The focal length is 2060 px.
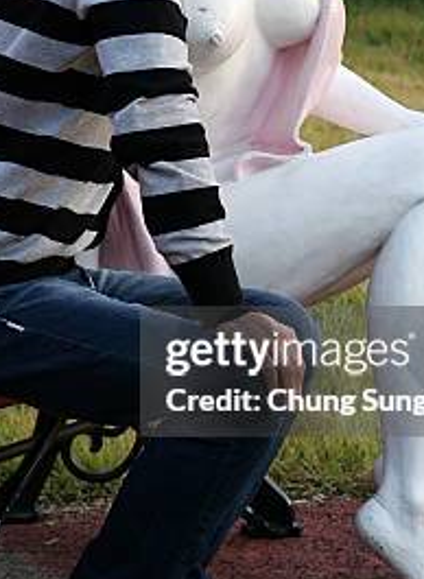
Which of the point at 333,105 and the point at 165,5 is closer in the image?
the point at 165,5

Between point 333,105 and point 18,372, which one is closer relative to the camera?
point 18,372

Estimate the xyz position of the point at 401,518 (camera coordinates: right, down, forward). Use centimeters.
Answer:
(30, 37, 336)

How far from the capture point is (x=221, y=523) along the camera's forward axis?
3011 mm

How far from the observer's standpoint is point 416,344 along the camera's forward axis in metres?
3.38

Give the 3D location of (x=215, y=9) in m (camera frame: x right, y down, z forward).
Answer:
(0.01, -0.48, 3.50)

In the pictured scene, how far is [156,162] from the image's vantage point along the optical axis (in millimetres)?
2698

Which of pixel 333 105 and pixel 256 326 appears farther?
pixel 333 105

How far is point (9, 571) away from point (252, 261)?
82cm

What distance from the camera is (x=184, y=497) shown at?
9.49 feet

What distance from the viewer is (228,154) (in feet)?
12.0

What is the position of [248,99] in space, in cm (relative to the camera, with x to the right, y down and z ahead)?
(6, -34, 366)

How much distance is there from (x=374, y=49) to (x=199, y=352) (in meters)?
10.6

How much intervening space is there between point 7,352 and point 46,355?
0.06 m

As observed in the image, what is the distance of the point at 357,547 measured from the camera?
4.06 metres

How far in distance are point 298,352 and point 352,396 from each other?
84.9 inches

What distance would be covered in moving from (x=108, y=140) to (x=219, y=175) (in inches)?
27.0

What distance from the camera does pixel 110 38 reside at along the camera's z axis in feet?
8.88

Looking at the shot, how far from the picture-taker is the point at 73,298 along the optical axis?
288 cm

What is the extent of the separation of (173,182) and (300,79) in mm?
1004

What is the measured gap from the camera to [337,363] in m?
6.00
